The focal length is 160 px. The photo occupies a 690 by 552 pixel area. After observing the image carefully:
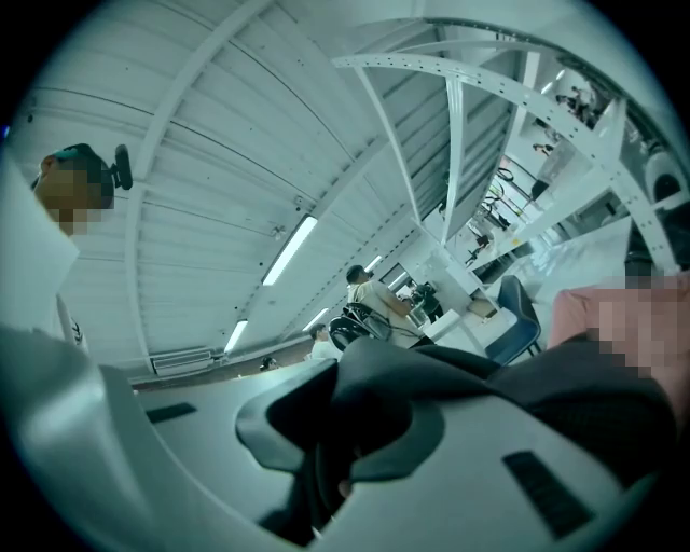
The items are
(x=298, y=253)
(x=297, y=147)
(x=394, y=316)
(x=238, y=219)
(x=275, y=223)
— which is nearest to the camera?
(x=394, y=316)

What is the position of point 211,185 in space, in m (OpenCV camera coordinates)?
(-1.263, -0.881, 1.160)

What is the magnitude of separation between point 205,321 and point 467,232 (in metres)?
7.03

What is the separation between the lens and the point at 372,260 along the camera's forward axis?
169.49 inches

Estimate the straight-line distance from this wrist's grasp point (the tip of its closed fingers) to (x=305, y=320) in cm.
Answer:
510.6

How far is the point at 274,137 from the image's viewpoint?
117.8cm

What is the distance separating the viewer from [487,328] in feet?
6.88

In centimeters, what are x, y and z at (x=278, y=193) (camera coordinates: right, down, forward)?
(-77.5, -99.4, 169.0)

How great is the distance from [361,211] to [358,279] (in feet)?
6.03

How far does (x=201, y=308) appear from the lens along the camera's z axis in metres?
2.21

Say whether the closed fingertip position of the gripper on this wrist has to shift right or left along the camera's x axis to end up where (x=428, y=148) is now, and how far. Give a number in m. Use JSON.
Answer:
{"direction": "right", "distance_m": 0.643}

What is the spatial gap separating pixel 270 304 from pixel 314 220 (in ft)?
8.00

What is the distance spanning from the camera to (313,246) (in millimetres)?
2832

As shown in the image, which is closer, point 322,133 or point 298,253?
point 322,133

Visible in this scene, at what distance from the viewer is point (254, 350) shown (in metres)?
4.22

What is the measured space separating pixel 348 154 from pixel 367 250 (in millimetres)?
2410

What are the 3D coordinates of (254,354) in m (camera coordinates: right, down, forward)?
(-2.663, 2.219, 4.198)

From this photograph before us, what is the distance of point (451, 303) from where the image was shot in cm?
405.6

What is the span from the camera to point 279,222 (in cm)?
202.3

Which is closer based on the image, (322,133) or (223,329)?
(322,133)

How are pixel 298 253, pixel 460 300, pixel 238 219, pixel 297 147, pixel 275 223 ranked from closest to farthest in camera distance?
1. pixel 297 147
2. pixel 238 219
3. pixel 275 223
4. pixel 298 253
5. pixel 460 300

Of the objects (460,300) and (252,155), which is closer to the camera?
(252,155)

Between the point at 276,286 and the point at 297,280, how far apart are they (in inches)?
18.01

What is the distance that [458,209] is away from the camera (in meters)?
1.06

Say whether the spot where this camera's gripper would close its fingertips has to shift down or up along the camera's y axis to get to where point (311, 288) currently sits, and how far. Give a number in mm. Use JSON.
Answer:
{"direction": "down", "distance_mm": 185}

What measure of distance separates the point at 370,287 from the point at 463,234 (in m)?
4.77

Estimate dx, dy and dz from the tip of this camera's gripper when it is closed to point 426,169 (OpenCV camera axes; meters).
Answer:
(0.706, -0.996, 1.061)
